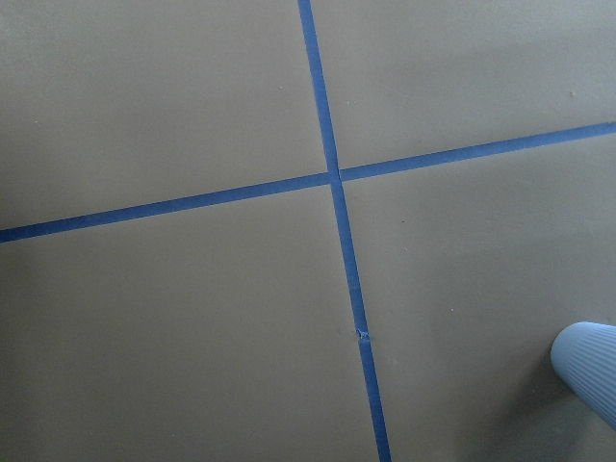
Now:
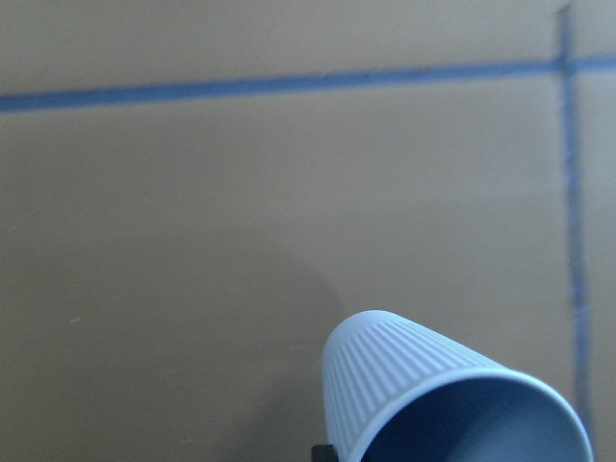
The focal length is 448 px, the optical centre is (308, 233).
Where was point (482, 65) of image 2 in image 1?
out of view
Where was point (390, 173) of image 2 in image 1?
out of view
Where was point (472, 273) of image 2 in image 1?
out of view
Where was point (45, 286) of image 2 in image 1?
[468, 273]
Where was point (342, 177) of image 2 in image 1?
out of view
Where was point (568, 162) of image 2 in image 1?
out of view
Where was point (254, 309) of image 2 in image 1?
out of view
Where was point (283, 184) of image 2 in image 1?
out of view
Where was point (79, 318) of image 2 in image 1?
[493, 294]
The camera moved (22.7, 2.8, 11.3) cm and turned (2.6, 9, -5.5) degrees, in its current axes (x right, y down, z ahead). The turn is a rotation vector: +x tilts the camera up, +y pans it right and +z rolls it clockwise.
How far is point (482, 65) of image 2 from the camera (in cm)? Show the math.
In image 1: out of view, so can't triangulate
Depth by eye ≈ 31.8 cm
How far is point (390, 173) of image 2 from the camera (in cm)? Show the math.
In image 1: out of view, so can't triangulate
Depth by eye ≈ 30.7 cm
